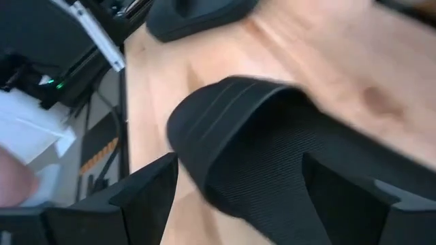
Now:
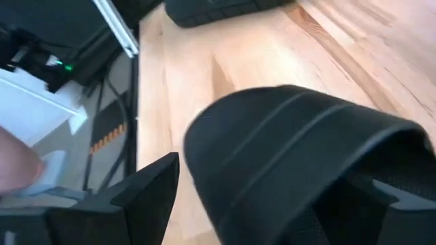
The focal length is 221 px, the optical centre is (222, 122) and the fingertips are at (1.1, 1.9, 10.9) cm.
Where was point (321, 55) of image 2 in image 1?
[266, 55]
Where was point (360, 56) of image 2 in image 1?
[293, 54]
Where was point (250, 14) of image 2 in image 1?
[214, 28]
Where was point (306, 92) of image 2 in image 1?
[239, 80]
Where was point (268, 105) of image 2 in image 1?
[218, 91]
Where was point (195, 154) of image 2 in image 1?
[174, 134]
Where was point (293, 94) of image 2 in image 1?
[231, 82]
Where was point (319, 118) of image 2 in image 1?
[242, 92]
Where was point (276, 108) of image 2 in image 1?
[222, 91]
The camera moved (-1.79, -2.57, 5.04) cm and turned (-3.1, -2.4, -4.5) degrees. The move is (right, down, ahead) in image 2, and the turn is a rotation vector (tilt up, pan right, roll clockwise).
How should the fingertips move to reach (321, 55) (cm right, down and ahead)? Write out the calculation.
Match in image 1: (266, 55)
Lens distortion: small
Corrected for the turn = (266, 55) rotated by (3.1, 2.4, 4.5) degrees = (282, 45)
Disparity in x = 282 − 321 = -39 px
Pixels from centre = 282 − 222 = 60 px
Depth = (focal length × move right − pixels from centre × move ahead) ÷ disparity = (221 × (-1.79) − 60 × 5.04) ÷ (-39) = (-395.59 − 302.4) ÷ (-39) = -697.99 ÷ (-39) = 17.9 cm
Right of the camera = (x − centre x) × depth ÷ focal length = (321 − 222) × 17.9 ÷ 221 = 8.0 cm
Down from the camera = (y − centre y) × depth ÷ focal length = (55 − 122) × 17.9 ÷ 221 = -5.4 cm
From the fingertips = (right, down, depth) − fingertips = (8.0, -5.4, 17.9) − (1.1, 1.9, 10.9) = (6.9, -7.3, 7.0) cm
Between the fingers? no
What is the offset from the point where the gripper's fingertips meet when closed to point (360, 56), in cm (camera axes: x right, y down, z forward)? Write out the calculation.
Match in image 1: (293, 54)
Lens distortion: small
Corrected for the turn = (293, 54) rotated by (3.1, 2.4, 4.5) degrees = (311, 46)
Disparity in x = 311 − 360 = -49 px
Pixels from centre = 311 − 222 = 89 px
Depth = (focal length × move right − pixels from centre × move ahead) ÷ disparity = (221 × (-1.79) − 89 × 5.04) ÷ (-49) = (-395.59 − 448.56) ÷ (-49) = -844.15 ÷ (-49) = 17.2 cm
Right of the camera ≈ 10.9 cm
Down from the camera ≈ -5.2 cm
From the fingertips = (right, down, depth) − fingertips = (10.9, -5.2, 17.2) − (1.1, 1.9, 10.9) = (9.8, -7.1, 6.3) cm
Between the fingers? no
